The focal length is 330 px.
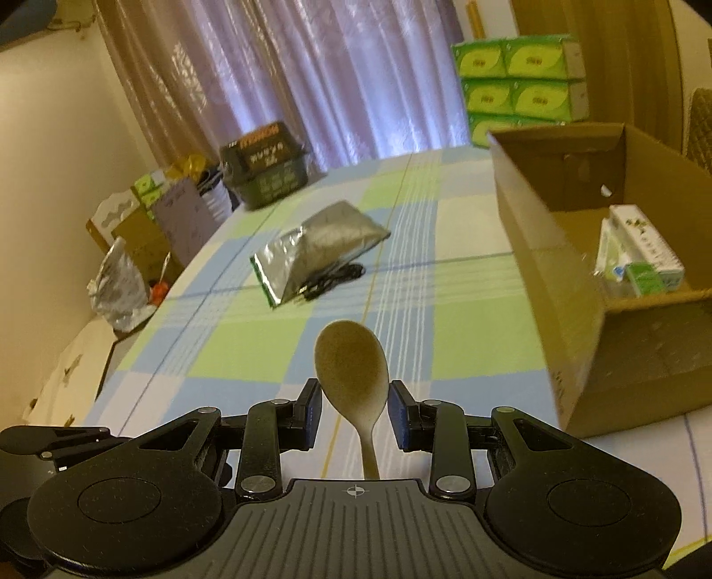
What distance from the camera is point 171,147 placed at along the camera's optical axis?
162.9 centimetres

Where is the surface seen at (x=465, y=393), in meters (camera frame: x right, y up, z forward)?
(0.091, -0.069, 0.253)

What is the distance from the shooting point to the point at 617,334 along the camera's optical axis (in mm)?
118

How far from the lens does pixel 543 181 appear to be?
36.9cm

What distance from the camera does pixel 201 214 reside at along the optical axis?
55.50 inches

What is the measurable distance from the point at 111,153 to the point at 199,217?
886 millimetres

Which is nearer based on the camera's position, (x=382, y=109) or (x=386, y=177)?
(x=386, y=177)

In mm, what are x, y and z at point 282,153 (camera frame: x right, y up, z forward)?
(-157, 347, 682)

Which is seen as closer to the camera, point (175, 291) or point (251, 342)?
point (251, 342)

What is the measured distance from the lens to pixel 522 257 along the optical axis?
30.1cm

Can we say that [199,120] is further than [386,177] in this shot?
Yes

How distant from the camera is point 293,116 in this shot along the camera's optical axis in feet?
4.62

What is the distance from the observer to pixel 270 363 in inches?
13.88

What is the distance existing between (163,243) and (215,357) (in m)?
1.01

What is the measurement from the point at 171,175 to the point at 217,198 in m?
0.28

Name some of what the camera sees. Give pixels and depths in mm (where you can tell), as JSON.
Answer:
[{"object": "pale spoon", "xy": [353, 378], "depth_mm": 131}, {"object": "small carton", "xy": [640, 253]}]

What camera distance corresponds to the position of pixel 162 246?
3.797 feet

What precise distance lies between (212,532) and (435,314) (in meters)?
0.31
